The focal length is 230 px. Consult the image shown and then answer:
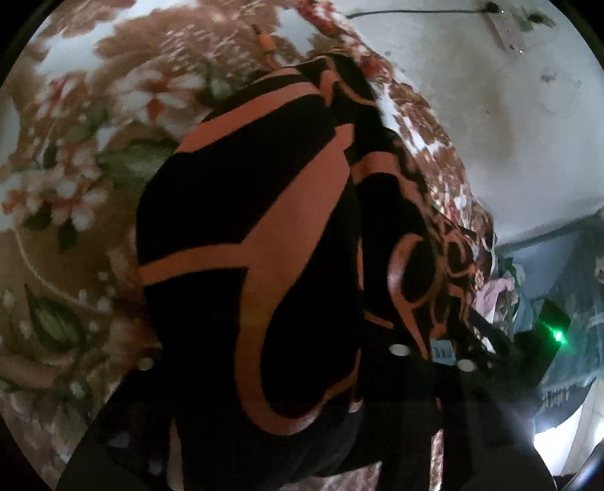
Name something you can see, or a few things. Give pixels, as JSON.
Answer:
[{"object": "floral bedspread", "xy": [76, 159]}, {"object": "black-and-orange garment", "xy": [257, 234]}]

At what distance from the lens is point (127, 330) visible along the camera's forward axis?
7.3 centimetres

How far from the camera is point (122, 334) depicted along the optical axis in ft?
0.230

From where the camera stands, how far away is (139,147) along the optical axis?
0.091m

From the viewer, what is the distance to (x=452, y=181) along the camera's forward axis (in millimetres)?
606

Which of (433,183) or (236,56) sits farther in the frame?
(433,183)

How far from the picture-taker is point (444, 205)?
1.857 feet

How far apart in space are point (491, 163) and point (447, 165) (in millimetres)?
259

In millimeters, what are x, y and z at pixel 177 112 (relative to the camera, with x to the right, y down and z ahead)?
(-78, -84, 109)

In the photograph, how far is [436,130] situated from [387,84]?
210mm

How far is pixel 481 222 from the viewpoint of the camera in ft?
2.653

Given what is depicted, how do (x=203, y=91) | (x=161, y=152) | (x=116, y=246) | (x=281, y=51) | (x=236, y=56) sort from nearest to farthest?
1. (x=116, y=246)
2. (x=161, y=152)
3. (x=203, y=91)
4. (x=236, y=56)
5. (x=281, y=51)

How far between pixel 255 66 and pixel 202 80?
0.075m

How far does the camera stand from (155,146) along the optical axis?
98 millimetres

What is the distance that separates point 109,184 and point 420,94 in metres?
0.697

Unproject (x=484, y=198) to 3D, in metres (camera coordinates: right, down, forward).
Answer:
(0.760, -0.216, 0.754)

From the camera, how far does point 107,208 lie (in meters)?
0.076

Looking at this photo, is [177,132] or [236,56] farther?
[236,56]
